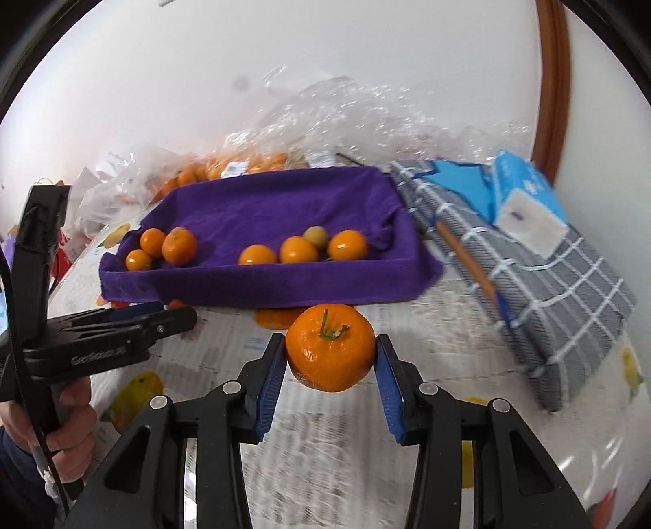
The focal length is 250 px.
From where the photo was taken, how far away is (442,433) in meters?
0.055

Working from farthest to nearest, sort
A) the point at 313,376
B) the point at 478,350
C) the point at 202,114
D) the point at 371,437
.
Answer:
the point at 202,114
the point at 478,350
the point at 371,437
the point at 313,376

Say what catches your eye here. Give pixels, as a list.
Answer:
- grey checked cloth [549, 293]

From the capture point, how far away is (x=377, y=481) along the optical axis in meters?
0.107

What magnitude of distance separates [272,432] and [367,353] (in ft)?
0.289

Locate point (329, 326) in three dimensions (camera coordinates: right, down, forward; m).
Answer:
(0.000, 0.021, 0.109)

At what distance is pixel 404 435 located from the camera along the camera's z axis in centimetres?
6.4

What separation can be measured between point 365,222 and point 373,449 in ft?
0.731

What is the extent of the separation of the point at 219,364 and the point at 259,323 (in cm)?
4.8

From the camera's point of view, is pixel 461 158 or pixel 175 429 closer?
pixel 175 429

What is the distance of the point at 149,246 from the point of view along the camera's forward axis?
9.25 inches

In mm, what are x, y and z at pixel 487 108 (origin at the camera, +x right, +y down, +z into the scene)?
(323, -348, 350)

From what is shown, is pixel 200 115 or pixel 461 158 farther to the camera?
pixel 200 115

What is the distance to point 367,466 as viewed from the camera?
0.376 ft

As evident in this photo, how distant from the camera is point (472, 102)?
352mm

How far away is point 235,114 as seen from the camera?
411mm

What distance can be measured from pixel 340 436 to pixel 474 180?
1.146ft

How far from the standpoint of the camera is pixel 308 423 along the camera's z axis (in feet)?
0.454
